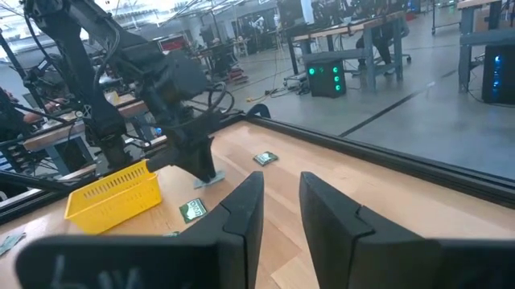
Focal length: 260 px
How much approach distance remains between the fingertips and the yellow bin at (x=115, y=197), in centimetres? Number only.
27.4
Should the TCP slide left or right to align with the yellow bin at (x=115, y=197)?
left
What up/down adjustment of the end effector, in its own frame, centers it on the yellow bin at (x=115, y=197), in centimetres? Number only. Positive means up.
-18.0
